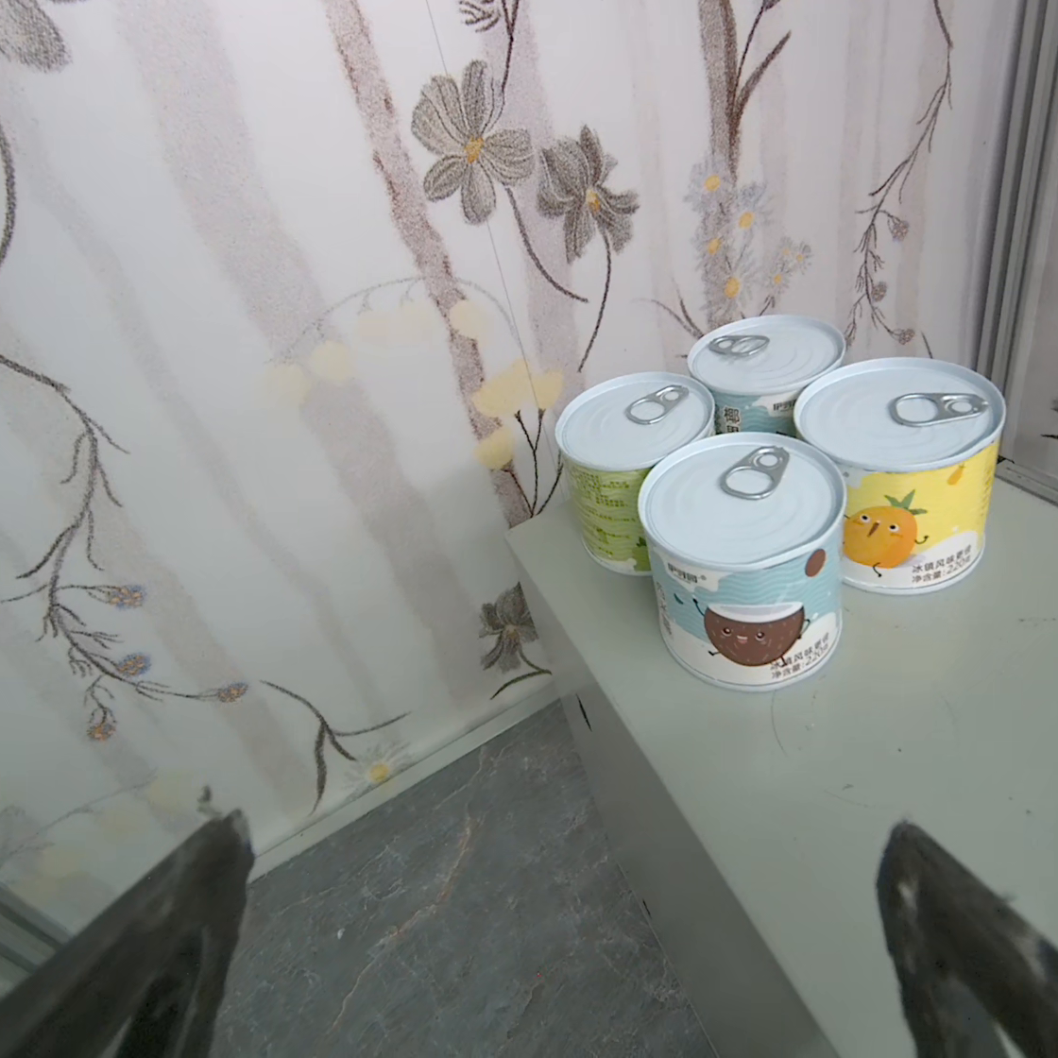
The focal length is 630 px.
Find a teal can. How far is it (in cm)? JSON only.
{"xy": [757, 359], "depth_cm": 31.5}
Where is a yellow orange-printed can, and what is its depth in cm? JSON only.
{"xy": [908, 418], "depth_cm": 25.1}
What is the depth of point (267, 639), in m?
0.576
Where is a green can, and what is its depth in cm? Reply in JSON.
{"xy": [637, 418], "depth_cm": 29.8}
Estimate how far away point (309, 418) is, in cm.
51.7
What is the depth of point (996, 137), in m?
0.711
